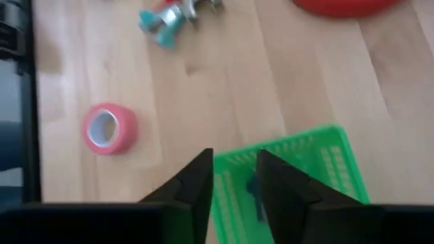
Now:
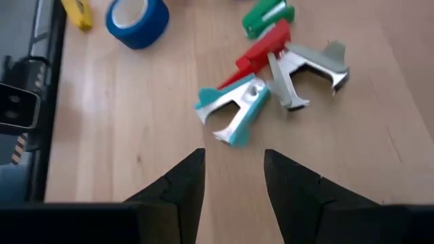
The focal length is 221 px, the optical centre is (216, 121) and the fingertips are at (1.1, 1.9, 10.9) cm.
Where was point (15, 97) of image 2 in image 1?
[3, 28]
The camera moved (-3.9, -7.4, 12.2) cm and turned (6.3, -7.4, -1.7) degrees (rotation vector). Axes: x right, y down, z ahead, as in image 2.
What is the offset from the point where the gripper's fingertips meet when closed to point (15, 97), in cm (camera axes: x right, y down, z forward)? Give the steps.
Same point in image 1: (3, 28)
Lens distortion: small
With the camera's turn undone = (3, 28) rotated by (-6.3, 7.4, 1.7) degrees = (61, 58)
Disparity in x = 61 - 15 = 46 px
Pixels from centre = 61 - 216 = -155 px
Depth = (focal length * move right - pixels from centre * move ahead) / disparity = (221 * (-3.9) - (-155) * 12.2) / 46 = (-861.9 - (-1891)) / 46 = 1029.1 / 46 = 22.4 cm
Right of the camera: about -20.7 cm
Down from the camera: about -2.4 cm
From the fingertips = (right, down, depth) - fingertips = (-20.7, -2.4, 22.4) - (1.1, 1.9, 10.9) = (-21.8, -4.3, 11.5) cm
Would closing now pinch that exact spot? no
